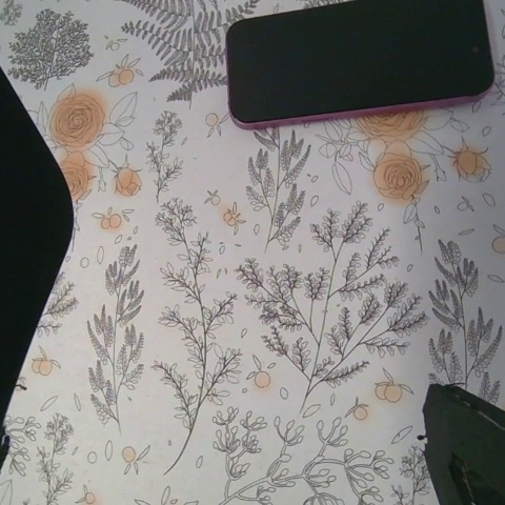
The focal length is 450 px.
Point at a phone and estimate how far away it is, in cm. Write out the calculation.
Position in the image: (363, 57)
Edges: (227, 73), (490, 42)
Span in the image = √((490 − 227)² + (73 − 42)²) = 265 px
Actual span ≈ 14.8 cm
Distance from the camera = focal length × actual span / span in the image = 450 × 14.8 / 265 = 25.1 cm
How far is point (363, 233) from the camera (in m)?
0.256
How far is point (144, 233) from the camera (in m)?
0.279
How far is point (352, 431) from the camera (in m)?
0.242
